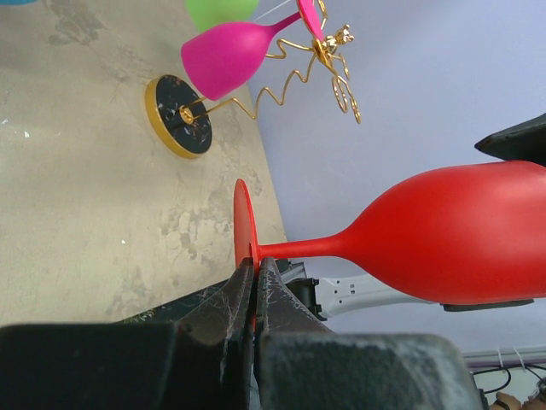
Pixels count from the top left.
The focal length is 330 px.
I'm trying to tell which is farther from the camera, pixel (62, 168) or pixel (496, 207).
pixel (62, 168)
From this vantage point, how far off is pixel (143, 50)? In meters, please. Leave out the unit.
0.580
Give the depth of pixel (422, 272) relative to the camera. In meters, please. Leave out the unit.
0.165
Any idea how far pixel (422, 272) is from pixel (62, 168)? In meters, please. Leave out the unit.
0.407
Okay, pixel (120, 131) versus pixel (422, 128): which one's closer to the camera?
pixel (120, 131)
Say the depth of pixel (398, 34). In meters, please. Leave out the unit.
0.820
